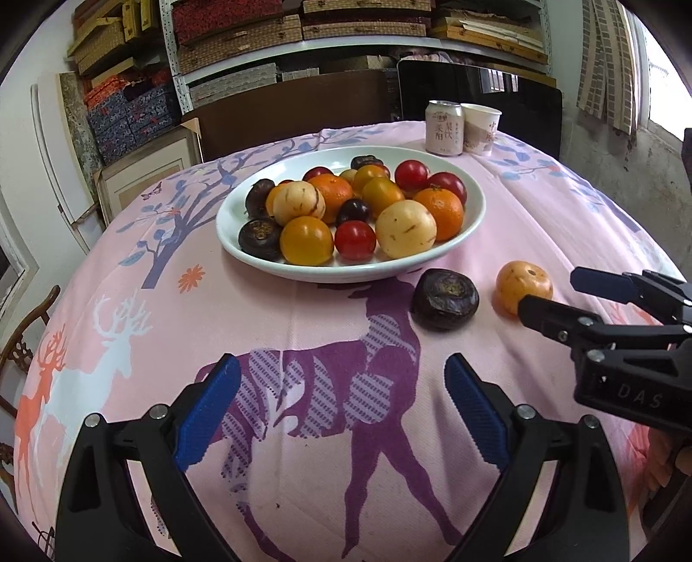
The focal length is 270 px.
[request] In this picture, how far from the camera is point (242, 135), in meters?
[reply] 0.927 m
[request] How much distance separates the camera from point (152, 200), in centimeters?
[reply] 40.5 cm
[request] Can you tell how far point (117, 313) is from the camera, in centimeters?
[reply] 19.6 cm
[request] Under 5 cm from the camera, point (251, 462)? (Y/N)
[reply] N
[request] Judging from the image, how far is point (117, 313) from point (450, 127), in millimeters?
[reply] 496 mm
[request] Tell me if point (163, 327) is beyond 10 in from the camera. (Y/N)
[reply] N
